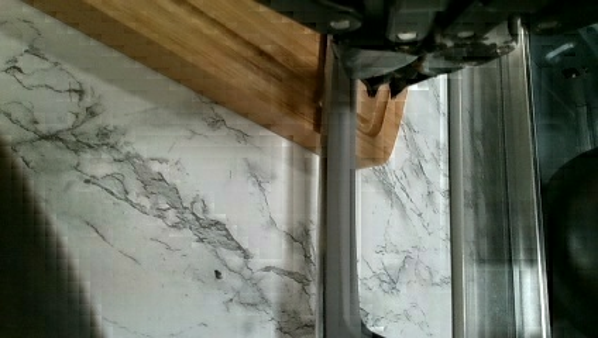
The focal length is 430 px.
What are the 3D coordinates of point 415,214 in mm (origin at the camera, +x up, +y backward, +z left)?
(-34, -296, -75)

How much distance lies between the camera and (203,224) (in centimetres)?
18.3

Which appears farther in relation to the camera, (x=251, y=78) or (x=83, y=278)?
(x=251, y=78)

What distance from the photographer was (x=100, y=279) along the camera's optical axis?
0.153 meters

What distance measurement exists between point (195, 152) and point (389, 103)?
0.406 ft

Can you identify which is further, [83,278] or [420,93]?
[420,93]

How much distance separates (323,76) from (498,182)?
18.8 cm

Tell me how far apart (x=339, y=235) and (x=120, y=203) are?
88mm

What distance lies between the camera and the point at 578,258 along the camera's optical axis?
30.1 centimetres

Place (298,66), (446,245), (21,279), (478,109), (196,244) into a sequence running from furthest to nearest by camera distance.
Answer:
(478,109) > (446,245) > (298,66) > (196,244) > (21,279)

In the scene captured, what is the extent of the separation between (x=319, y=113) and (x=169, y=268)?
0.325ft

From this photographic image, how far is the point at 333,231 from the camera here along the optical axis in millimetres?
187

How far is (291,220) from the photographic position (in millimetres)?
217

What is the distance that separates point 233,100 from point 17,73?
0.263 feet

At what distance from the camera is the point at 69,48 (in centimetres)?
15.7

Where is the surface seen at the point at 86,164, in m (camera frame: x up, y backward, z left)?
(0.000, -0.155, 0.078)

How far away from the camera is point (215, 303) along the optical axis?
0.181 metres

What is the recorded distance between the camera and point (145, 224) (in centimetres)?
16.6

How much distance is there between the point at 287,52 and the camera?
0.206 meters

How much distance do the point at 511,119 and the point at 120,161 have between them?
292 mm

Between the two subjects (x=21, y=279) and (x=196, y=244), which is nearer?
(x=21, y=279)

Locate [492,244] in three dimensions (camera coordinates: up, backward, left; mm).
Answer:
(-59, -320, -137)

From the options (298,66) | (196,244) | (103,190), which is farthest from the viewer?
(298,66)
